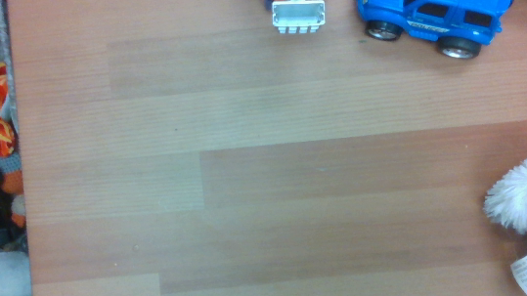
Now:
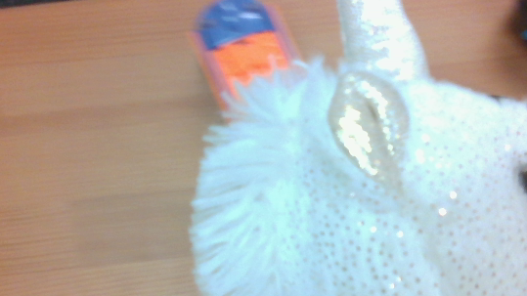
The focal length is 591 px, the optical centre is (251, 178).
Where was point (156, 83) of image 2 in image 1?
out of view
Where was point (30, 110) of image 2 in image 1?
out of view
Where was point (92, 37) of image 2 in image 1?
out of view
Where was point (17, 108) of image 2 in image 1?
out of view
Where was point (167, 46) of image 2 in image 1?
out of view
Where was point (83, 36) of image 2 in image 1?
out of view
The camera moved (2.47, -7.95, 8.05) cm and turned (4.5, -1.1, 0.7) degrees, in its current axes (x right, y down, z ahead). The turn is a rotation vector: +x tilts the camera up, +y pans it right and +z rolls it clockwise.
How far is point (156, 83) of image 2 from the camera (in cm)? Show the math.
Same point in image 1: out of view, so can't triangulate
Depth ≈ 39.1 cm
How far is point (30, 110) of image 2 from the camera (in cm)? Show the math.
Same point in image 1: out of view, so can't triangulate
Depth ≈ 39.3 cm
